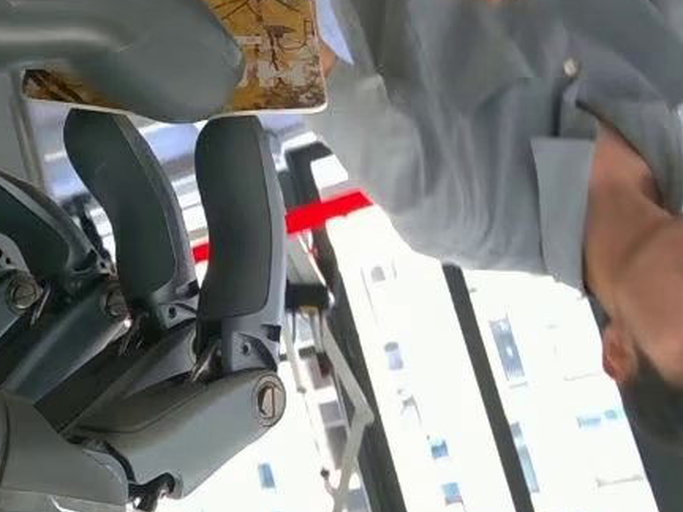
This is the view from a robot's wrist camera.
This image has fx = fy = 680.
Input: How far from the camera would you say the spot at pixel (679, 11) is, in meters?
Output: 0.755m
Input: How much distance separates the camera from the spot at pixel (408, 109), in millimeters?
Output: 653mm
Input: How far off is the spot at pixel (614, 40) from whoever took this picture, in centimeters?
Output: 71.3cm
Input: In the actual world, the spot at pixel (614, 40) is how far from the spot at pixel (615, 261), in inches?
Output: 8.7in
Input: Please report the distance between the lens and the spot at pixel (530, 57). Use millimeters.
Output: 674mm
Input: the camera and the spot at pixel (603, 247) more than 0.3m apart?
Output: yep
